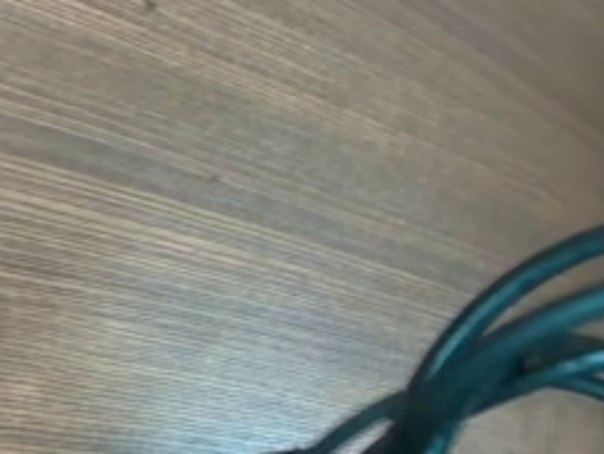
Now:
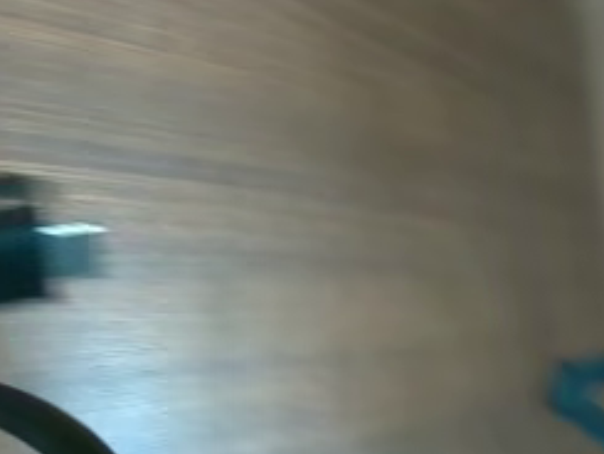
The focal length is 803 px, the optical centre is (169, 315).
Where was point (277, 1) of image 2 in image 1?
[541, 104]
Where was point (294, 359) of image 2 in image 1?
out of view
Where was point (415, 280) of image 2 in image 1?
out of view
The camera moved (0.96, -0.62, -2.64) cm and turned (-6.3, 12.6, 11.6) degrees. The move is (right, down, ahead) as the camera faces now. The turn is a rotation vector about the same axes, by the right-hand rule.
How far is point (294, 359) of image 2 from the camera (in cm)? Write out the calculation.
Same point in image 1: out of view, so can't triangulate
Estimated depth ≈ 45.8 cm
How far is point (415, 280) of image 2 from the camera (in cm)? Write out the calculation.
Same point in image 1: out of view, so can't triangulate
Estimated depth ≈ 55.2 cm
